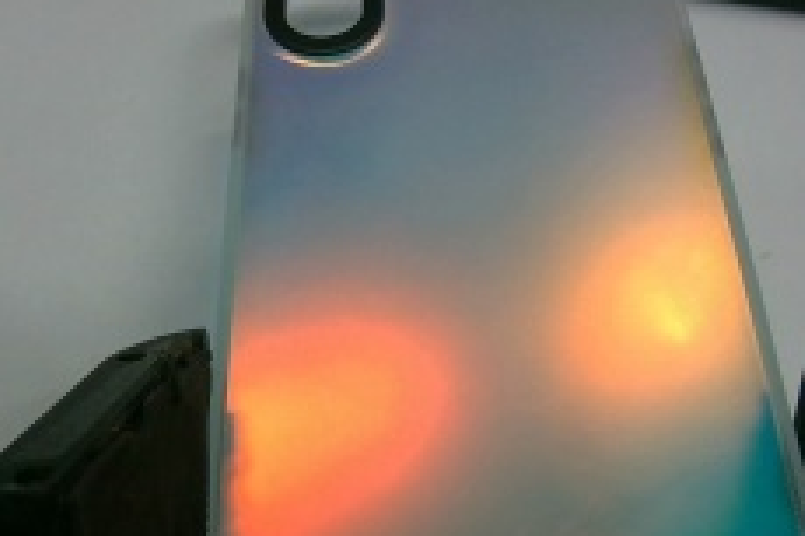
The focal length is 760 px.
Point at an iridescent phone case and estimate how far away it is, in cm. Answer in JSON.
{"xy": [516, 394], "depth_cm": 8.8}
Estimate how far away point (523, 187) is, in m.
0.099
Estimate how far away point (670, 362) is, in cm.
9.1
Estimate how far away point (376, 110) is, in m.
0.103
